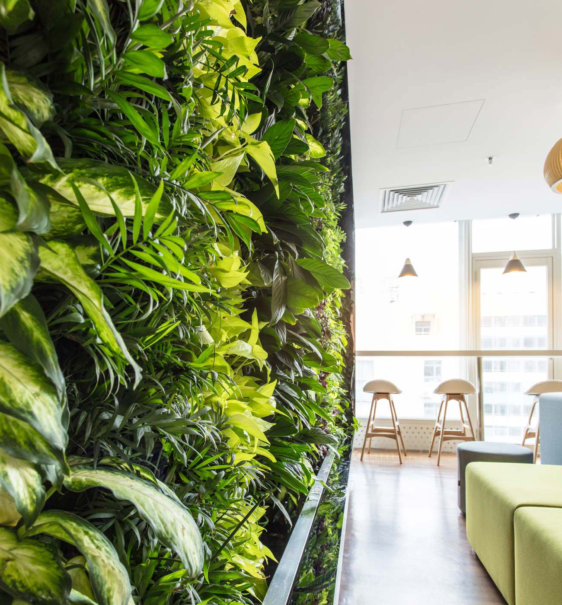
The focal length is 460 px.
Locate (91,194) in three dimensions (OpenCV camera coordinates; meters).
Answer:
(-0.10, -0.06, 0.24)

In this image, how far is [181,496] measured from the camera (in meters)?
0.40

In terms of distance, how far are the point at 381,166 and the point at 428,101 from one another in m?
1.05

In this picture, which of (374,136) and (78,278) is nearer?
(78,278)

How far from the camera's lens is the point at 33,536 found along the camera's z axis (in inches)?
9.3

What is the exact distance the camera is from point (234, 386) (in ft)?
1.58

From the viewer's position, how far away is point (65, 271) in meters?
0.21

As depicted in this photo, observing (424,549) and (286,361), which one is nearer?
(286,361)

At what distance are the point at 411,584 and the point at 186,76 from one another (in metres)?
2.50

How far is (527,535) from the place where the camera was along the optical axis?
1.70 m

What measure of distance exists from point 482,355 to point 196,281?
5.43m

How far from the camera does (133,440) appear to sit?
0.35 metres

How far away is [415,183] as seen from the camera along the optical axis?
463 centimetres

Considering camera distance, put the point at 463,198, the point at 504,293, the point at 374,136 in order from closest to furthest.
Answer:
the point at 374,136 → the point at 463,198 → the point at 504,293

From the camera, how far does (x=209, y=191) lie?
0.35 metres

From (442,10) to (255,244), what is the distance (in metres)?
2.31

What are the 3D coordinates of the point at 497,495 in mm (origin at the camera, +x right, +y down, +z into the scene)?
(1003, 891, 2129)

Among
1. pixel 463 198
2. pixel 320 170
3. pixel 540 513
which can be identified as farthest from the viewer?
pixel 463 198

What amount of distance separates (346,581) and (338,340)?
3.90 feet

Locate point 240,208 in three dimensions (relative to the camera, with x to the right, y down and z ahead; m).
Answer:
(-0.04, -0.09, 0.46)

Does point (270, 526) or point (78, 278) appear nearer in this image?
point (78, 278)

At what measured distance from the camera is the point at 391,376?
6.60 m

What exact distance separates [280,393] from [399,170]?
3.90 m
